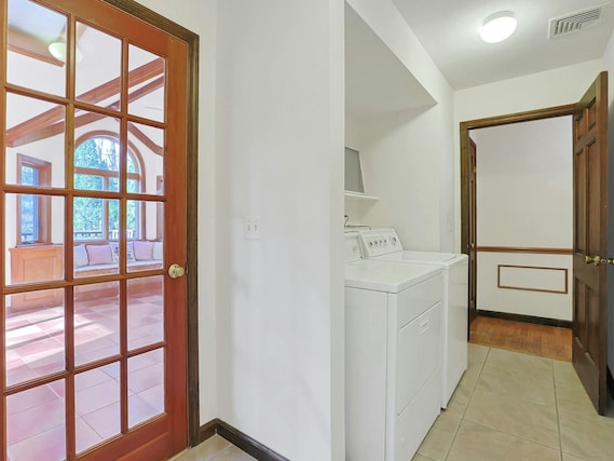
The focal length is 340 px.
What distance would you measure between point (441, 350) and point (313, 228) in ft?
4.11

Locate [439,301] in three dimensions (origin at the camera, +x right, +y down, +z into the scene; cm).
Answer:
(77, 42, 202)

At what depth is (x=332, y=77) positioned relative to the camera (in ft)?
4.53

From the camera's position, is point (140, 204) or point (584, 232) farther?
point (584, 232)

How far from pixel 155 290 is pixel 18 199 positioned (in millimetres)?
647

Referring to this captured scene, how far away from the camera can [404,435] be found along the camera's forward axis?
1547 millimetres

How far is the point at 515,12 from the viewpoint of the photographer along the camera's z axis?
7.03 feet

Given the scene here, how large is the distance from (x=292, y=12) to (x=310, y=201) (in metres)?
0.83

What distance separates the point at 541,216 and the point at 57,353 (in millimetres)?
4477

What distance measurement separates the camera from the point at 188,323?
66.1 inches

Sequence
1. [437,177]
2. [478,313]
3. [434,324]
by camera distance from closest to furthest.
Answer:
[434,324] → [437,177] → [478,313]

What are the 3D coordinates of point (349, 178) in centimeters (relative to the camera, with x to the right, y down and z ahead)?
(36, -44, 293)

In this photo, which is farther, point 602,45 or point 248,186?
point 602,45

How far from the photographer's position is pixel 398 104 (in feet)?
9.24

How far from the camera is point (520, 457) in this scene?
1.69 m

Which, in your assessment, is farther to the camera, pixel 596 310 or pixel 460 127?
pixel 460 127

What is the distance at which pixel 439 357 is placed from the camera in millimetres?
2044

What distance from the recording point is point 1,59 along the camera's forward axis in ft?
3.66

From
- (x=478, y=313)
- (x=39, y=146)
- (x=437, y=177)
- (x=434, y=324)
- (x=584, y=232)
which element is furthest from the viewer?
(x=478, y=313)

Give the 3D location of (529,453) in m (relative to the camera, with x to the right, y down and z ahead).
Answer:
(1.09, 1.10, 1.72)

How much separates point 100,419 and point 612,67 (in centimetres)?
367

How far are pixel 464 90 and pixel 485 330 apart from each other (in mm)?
2455

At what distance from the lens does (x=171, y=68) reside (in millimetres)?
1585
